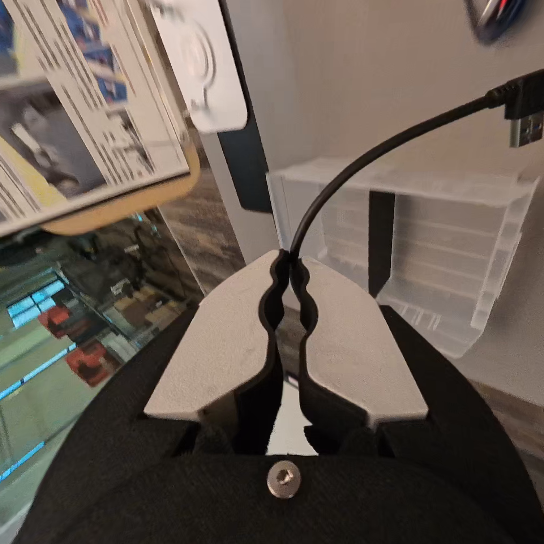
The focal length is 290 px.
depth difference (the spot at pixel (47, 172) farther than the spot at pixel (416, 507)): 34.1 cm
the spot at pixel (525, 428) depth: 135.1 cm
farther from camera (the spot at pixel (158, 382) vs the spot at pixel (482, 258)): the spot at pixel (482, 258)
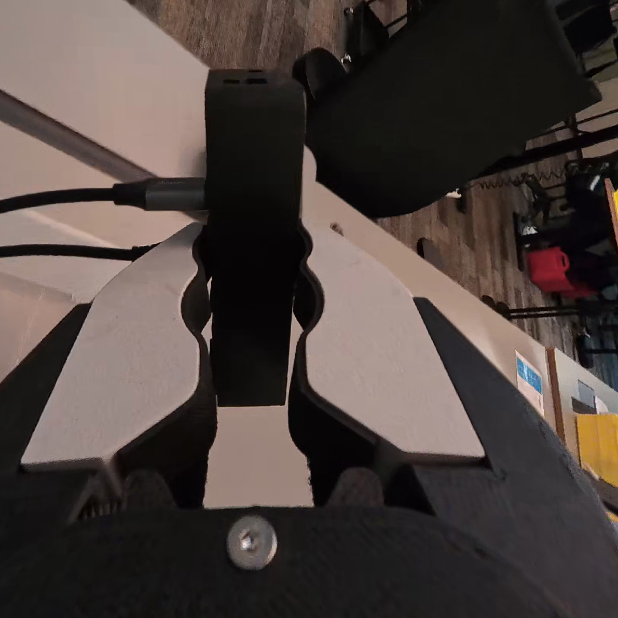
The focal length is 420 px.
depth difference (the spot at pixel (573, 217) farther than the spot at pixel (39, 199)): 383.2 cm
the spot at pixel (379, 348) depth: 8.6 cm
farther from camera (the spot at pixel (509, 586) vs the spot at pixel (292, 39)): the spot at pixel (292, 39)
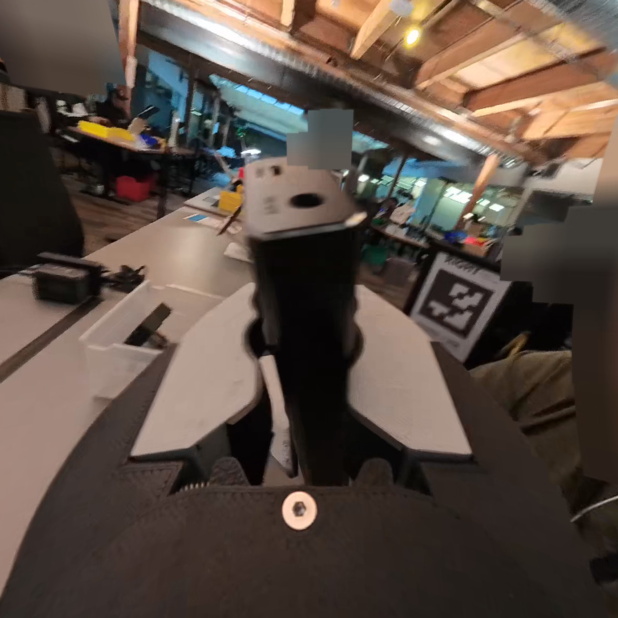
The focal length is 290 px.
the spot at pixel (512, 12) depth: 315.3 cm
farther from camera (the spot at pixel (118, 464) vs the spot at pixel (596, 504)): the spot at pixel (596, 504)
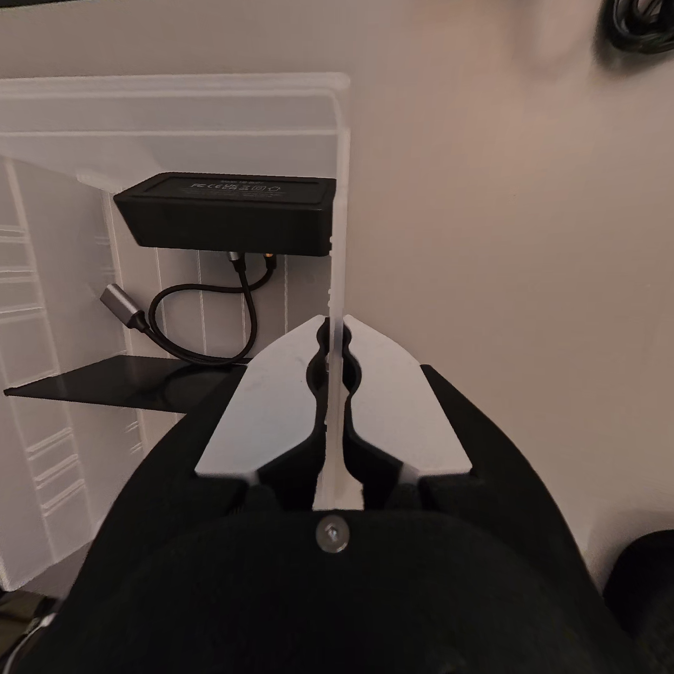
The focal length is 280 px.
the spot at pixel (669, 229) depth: 17.2 cm
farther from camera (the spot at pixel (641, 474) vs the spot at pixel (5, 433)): the spot at pixel (641, 474)
